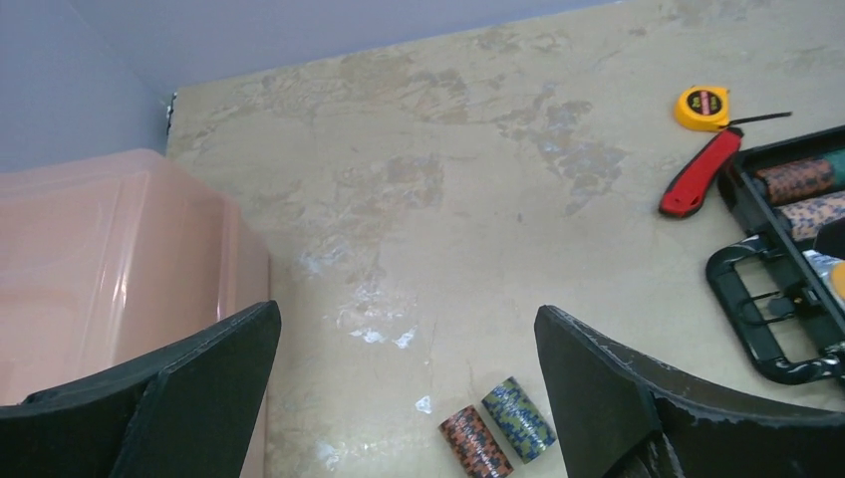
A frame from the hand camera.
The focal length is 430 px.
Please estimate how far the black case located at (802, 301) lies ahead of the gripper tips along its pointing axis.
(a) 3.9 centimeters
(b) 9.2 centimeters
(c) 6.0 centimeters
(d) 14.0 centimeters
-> d
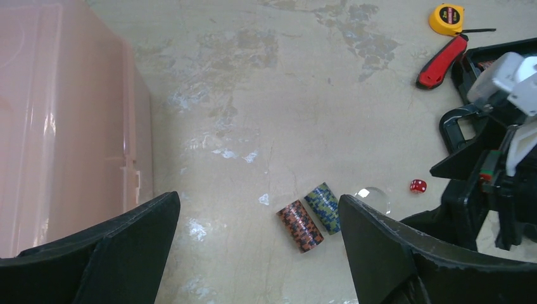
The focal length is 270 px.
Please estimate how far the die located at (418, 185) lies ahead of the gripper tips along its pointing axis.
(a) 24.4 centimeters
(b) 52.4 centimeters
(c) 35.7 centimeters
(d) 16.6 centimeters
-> d
